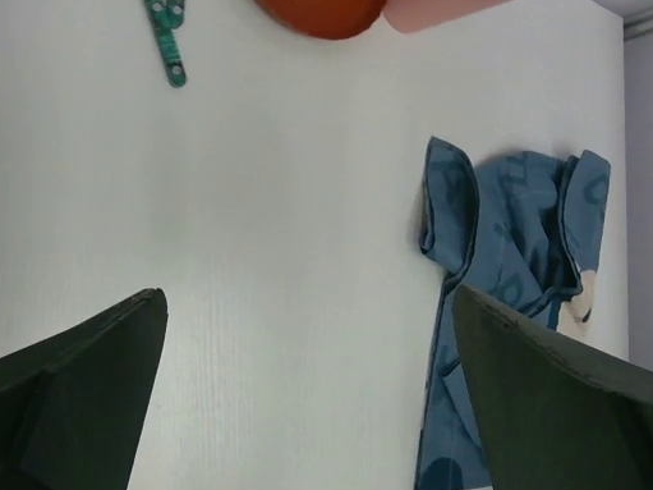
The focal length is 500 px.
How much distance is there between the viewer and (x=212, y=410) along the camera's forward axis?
37.7 centimetres

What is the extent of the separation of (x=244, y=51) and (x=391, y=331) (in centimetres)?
28.5

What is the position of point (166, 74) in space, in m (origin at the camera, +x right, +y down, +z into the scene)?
(-0.118, -0.126, 0.360)

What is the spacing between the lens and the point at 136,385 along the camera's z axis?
123mm

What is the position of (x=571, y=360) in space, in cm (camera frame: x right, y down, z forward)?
(4.4, 2.1, 9.2)

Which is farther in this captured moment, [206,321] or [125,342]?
[206,321]

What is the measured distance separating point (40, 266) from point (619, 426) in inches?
12.94

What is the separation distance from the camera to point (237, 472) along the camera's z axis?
0.389 metres

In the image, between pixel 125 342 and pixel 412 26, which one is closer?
pixel 125 342

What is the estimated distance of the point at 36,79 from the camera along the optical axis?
0.311 metres

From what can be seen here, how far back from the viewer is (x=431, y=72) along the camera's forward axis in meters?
0.526

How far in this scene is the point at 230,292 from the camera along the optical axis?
1.266 ft

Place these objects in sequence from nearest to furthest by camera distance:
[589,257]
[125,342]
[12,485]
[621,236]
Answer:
1. [12,485]
2. [125,342]
3. [589,257]
4. [621,236]

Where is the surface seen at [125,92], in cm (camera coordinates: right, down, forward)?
(-14.2, -10.7, 34.3)

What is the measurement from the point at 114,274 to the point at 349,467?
27.2 centimetres

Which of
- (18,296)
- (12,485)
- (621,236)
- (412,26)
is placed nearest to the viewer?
(12,485)

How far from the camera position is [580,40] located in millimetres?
707

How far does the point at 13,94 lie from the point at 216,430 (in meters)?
0.274

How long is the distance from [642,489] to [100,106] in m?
0.354

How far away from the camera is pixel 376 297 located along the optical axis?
0.472 m

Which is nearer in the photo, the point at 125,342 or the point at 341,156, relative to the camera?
the point at 125,342

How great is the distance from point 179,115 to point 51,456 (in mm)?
317

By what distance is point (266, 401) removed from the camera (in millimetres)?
404
